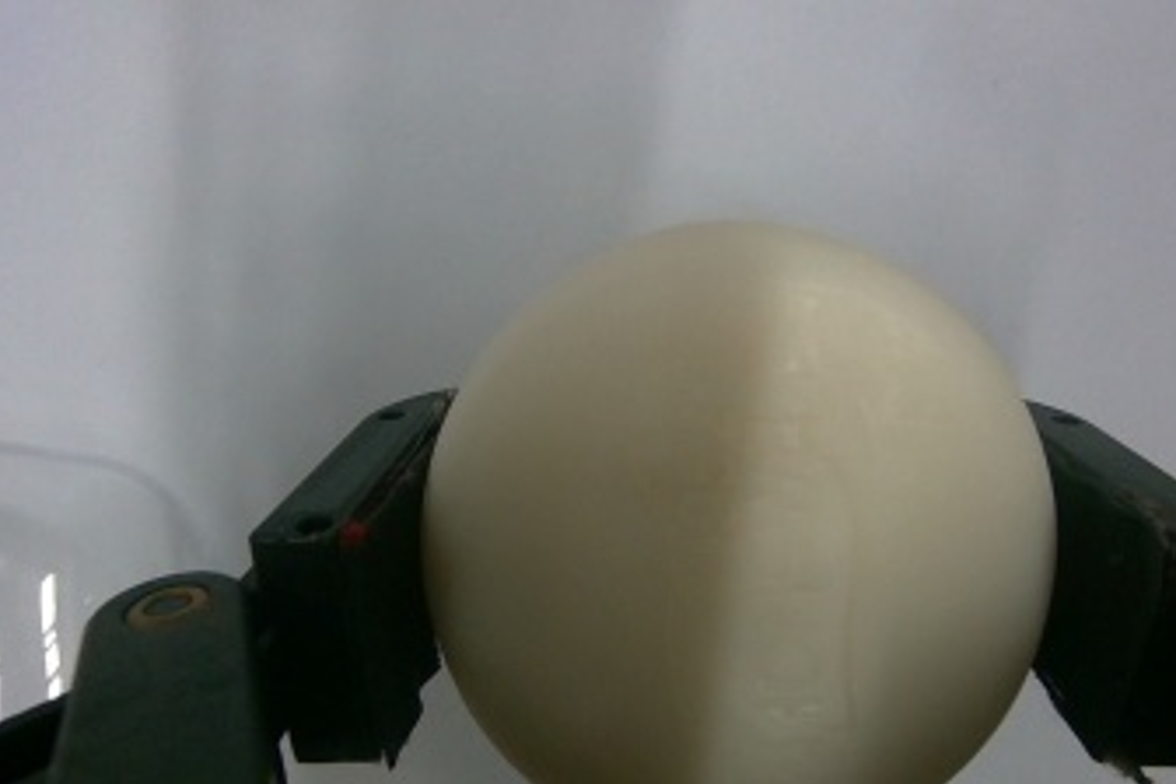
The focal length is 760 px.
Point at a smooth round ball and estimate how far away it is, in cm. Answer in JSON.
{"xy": [743, 512], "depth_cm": 6.2}
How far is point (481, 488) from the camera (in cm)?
6.9
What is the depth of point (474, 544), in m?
0.069
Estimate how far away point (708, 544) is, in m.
0.063
